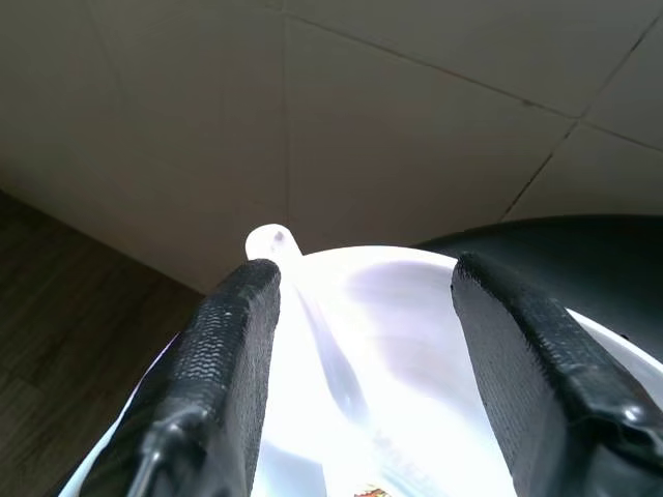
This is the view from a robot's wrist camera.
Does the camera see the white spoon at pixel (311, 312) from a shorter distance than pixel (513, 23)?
Yep

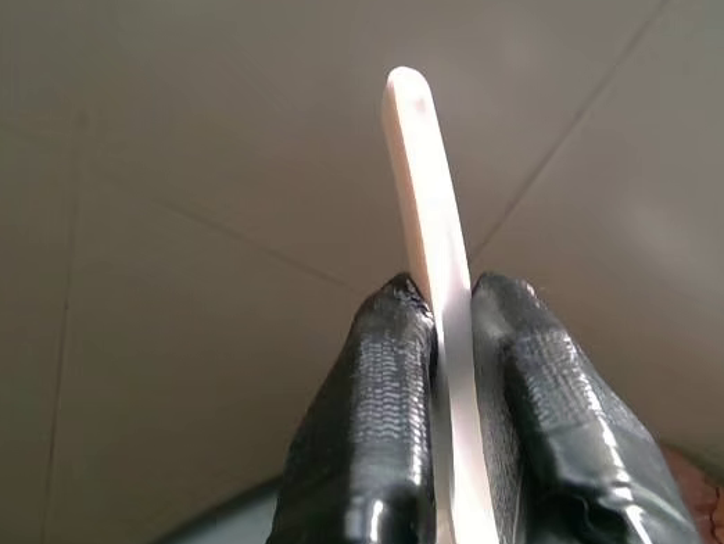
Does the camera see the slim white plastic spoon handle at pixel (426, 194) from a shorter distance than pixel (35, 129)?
Yep

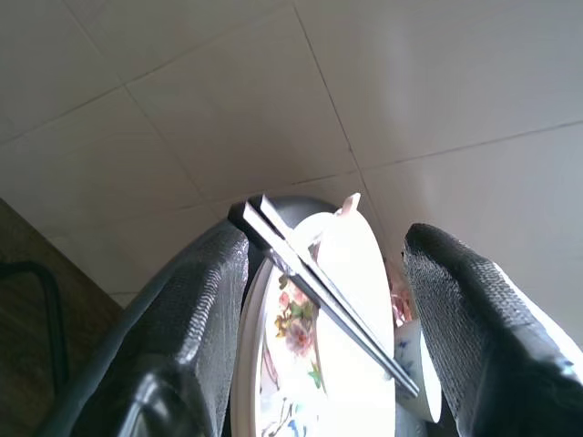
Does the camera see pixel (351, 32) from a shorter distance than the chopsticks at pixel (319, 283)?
Nope

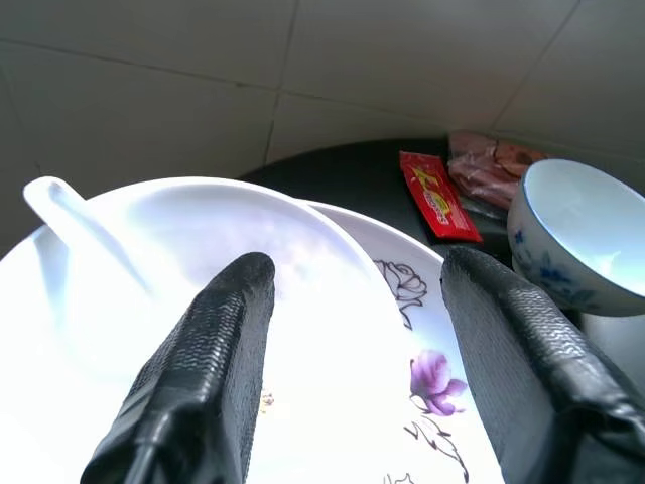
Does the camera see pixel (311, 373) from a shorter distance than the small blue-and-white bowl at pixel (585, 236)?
Yep

